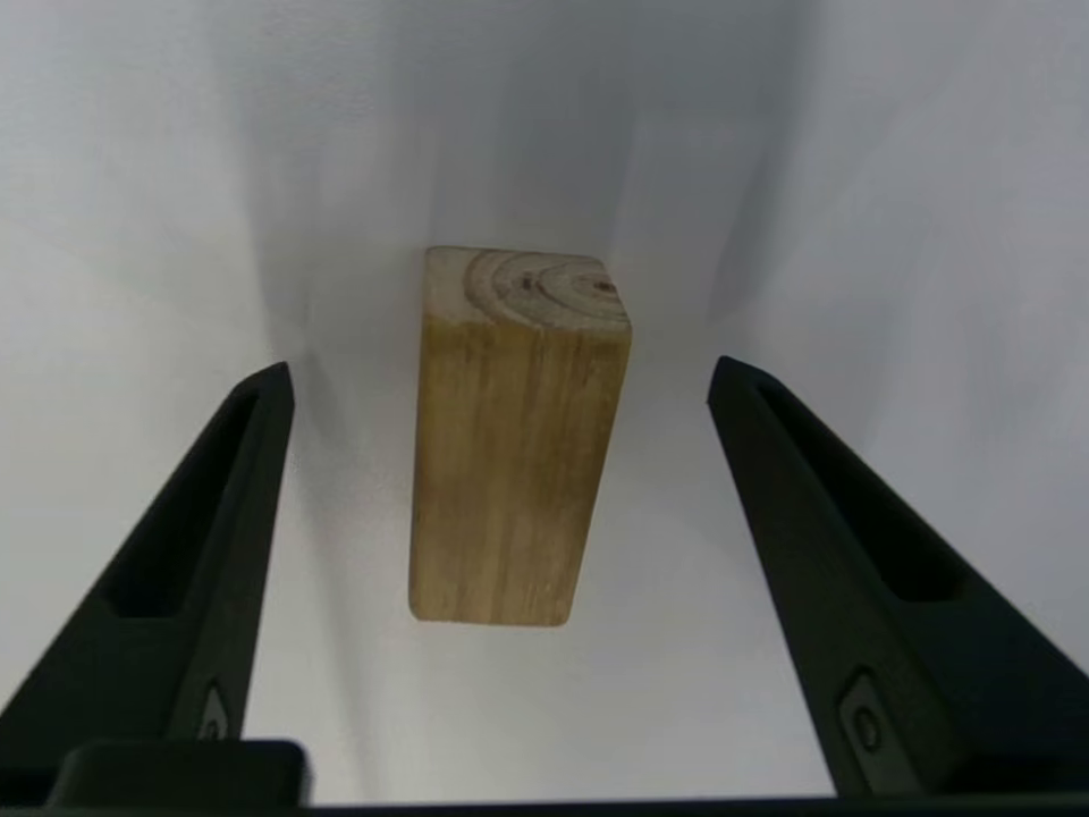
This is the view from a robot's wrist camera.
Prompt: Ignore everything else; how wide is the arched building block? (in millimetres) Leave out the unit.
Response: 27

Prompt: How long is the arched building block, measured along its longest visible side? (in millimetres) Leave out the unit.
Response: 62

